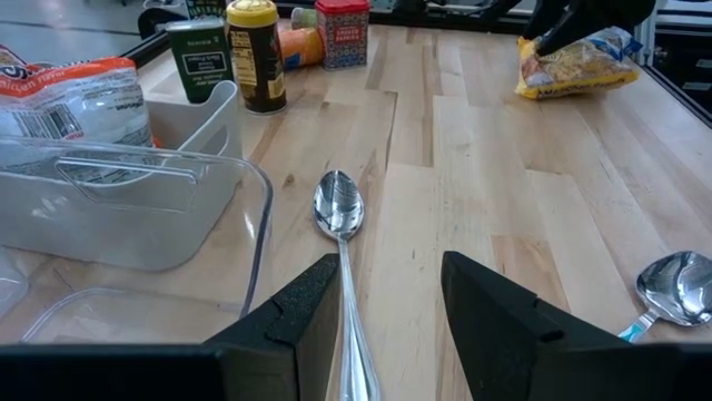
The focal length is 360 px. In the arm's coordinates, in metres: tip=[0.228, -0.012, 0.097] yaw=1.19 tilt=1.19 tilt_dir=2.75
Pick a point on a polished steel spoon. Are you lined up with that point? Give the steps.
Polished steel spoon: pixel (339, 212)
Spot straight below the gripper: below the image
Error right in the image ~ -0.022 m
Error up in the image ~ 0.128 m
Image right, in the arm's axes = (cos(yaw), sin(yaw)) = (cos(1.19), sin(1.19)) = (0.372, 0.928)
Image up, in the arm's axes = (-sin(yaw), cos(yaw)) = (-0.928, 0.372)
Move = error right * image right + error up * image up = -0.022 * (0.372, 0.928) + 0.128 * (-0.928, 0.372) = (-0.127, 0.027) m
New position = tip + move = (0.228, -0.012) + (-0.127, 0.027) = (0.101, 0.015) m
Distance to move = sqrt((-0.127)**2 + 0.027**2) = 0.130 m
Lined up (within 0.02 m)? 0.130 >= 0.02, so no
